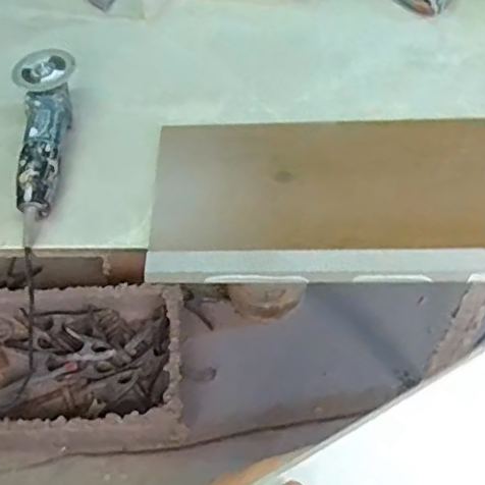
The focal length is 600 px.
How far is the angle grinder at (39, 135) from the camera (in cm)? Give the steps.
Opposite edges: (33, 52), (33, 245)
Real span ≈ 28.4 cm
Span in the image = 245 - 52 = 193 px
Distance from the camera = focal length × real span / span in the image = 600 × 28.4 / 193 = 88.3 cm
